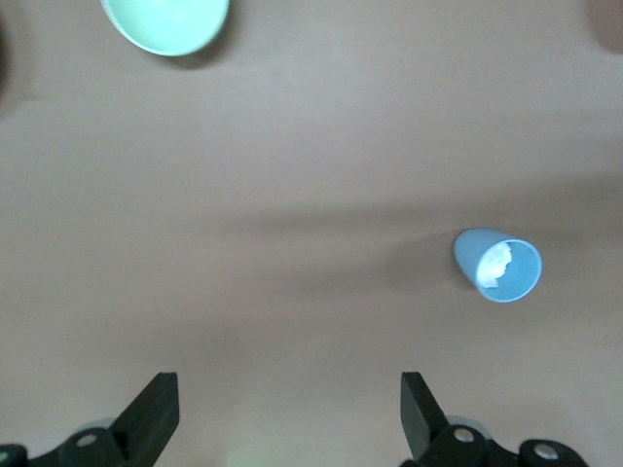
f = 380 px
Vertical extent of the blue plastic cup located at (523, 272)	8.4 centimetres.
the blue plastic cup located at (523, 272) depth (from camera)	47.1 centimetres.
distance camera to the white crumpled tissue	50.3 centimetres.
